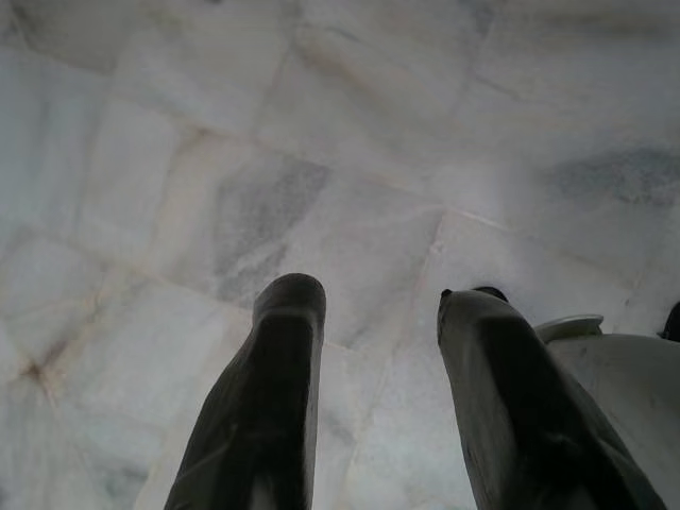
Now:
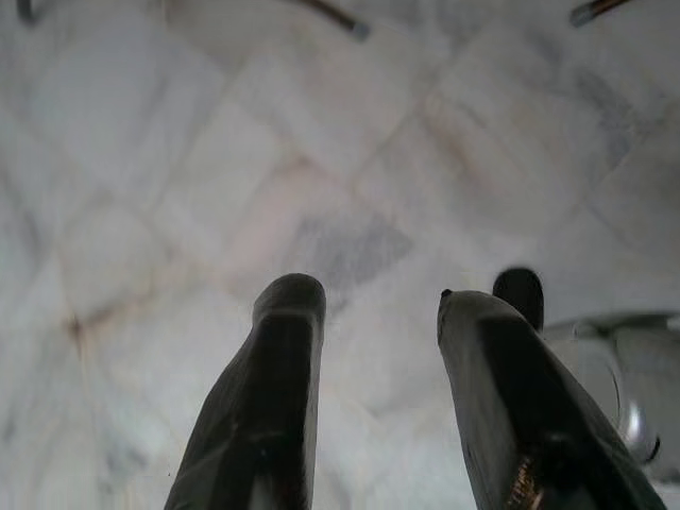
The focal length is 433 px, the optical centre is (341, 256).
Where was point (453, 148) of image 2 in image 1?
[335, 69]
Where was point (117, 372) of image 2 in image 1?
[89, 398]
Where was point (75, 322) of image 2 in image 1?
[33, 365]
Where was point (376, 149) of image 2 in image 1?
[265, 95]
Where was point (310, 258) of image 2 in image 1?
[237, 220]
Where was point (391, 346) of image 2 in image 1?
[340, 276]
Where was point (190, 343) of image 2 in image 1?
[150, 343]
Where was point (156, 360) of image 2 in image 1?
[123, 372]
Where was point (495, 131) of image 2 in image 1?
[369, 40]
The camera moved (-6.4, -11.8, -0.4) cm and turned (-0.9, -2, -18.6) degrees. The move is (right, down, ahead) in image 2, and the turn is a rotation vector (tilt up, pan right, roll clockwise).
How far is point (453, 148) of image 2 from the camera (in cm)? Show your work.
Same point in image 1: (335, 69)
Lens distortion: small
With the camera's turn undone = (335, 69) rotated by (0.9, 2, 18.6) degrees = (411, 71)
Shift in y = 71 - 148 = -77 px
Pixels from centre = 71 - 256 = -185 px
Depth = (focal length * move down - pixels from centre * move ahead) / shift = (433 * (-11.8) - (-185) * (-0.4)) / (-77) = (-5109.4 - 74) / (-77) = -5183.4 / (-77) = 67.3 cm
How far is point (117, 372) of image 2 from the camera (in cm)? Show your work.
Same point in image 1: (89, 398)
Lens distortion: small
With the camera's turn undone = (89, 398) rotated by (0.9, 2, 18.6) degrees = (79, 305)
Shift in y = 305 - 372 = -67 px
Pixels from centre = 305 - 256 = 49 px
Depth = (focal length * move down - pixels from centre * move ahead) / shift = (433 * (-11.8) - 49 * (-0.4)) / (-67) = (-5109.4 - (-19.6)) / (-67) = -5089.8 / (-67) = 76.0 cm
